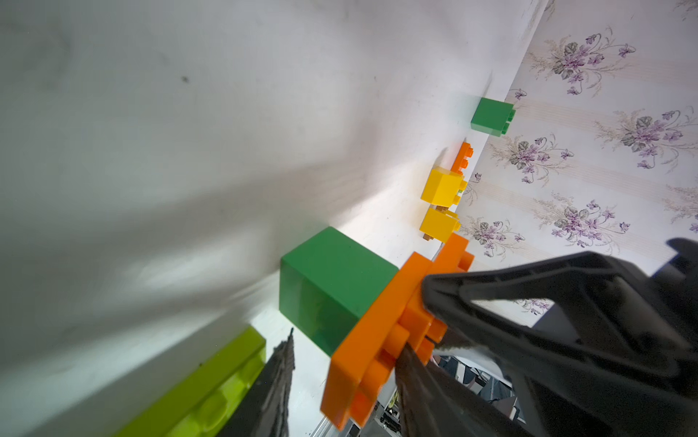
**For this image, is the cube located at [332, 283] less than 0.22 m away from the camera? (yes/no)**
Yes

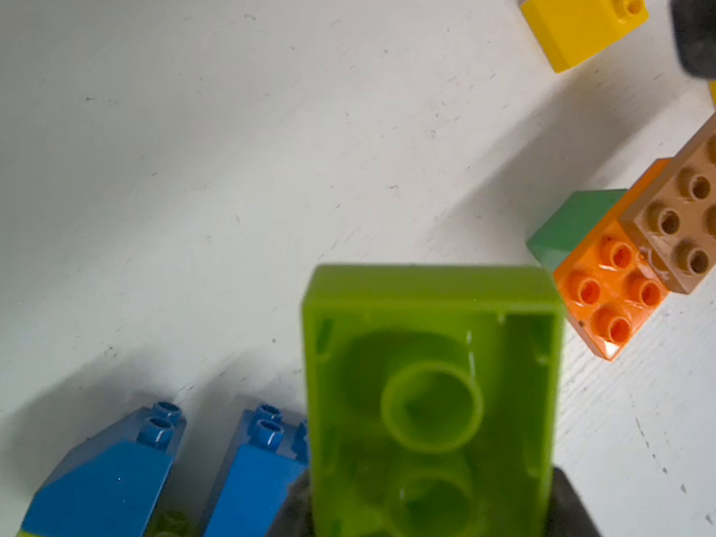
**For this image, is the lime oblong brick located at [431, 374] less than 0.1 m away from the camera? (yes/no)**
Yes

